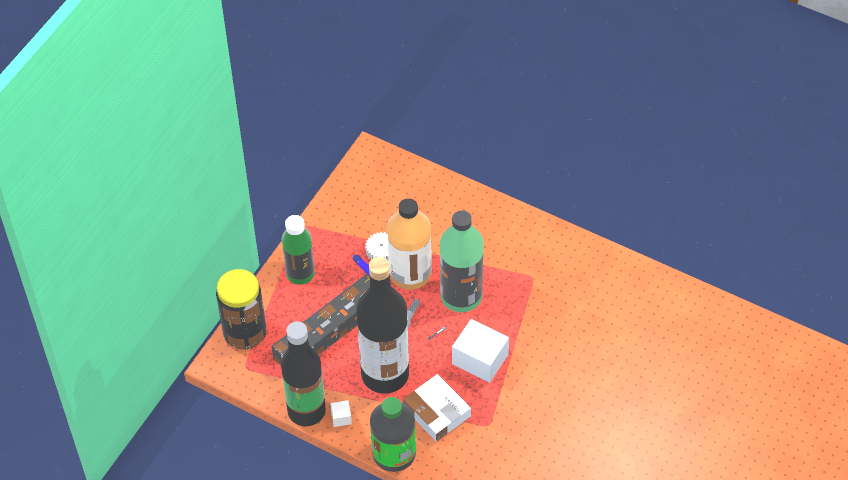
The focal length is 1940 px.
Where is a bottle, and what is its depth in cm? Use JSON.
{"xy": [382, 332], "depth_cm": 289.4}
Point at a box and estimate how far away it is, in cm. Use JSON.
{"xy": [437, 407], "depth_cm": 299.3}
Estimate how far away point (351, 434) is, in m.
2.999
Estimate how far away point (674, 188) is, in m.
4.037
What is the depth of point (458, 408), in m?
2.992
